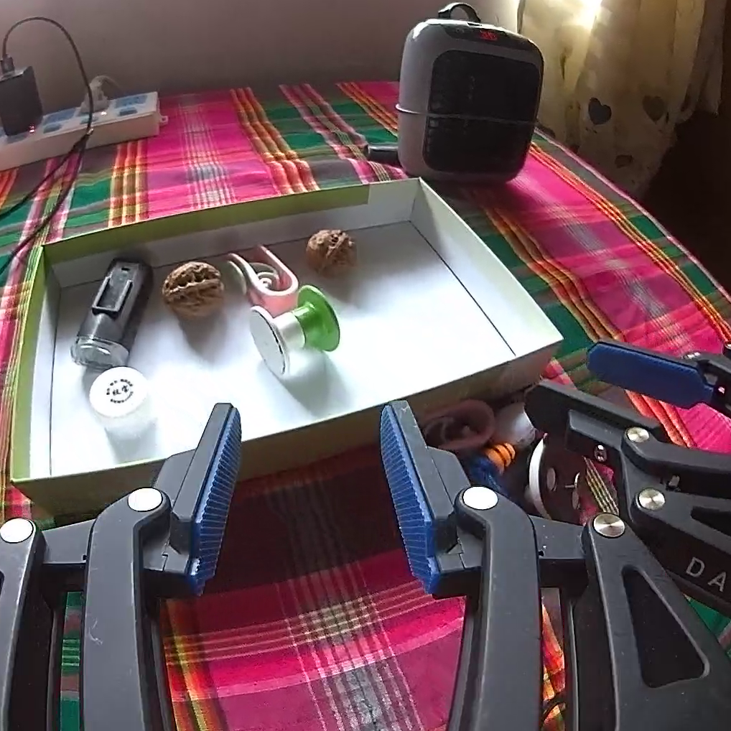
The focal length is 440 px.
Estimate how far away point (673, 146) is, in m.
0.707
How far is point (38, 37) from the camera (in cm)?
41.1
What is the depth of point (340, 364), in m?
0.212
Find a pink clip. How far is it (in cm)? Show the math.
Pixel: (272, 288)
Opposite edges: (246, 289), (288, 268)
Size in pixels = √((288 − 246)² + (289 − 268)²) = 47 px
True size ≈ 2.5 cm
Distance = focal length × true size ÷ size in pixels = 440 × 2.5 ÷ 47 = 23.4 cm
